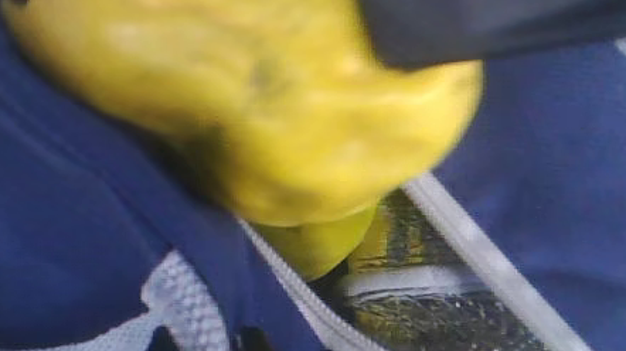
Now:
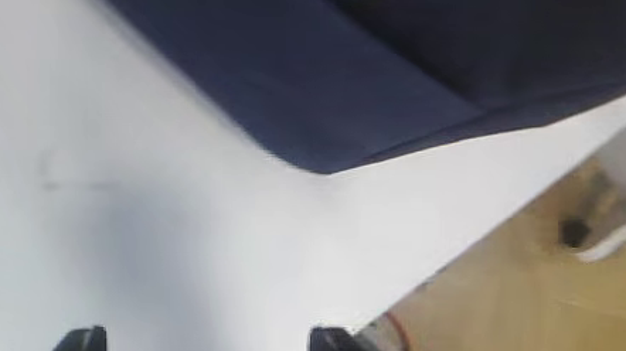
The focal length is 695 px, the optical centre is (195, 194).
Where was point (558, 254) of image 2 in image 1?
out of view
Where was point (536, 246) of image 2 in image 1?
out of view
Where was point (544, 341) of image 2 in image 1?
out of view
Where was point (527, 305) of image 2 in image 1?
out of view
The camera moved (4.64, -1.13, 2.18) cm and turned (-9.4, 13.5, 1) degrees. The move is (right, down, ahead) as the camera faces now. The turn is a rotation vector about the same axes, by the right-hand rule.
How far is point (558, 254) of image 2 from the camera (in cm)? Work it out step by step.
In image 1: out of view, so can't triangulate
Estimated depth ≈ 150.6 cm
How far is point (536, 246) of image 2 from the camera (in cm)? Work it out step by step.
In image 1: out of view, so can't triangulate
Estimated depth ≈ 147.6 cm
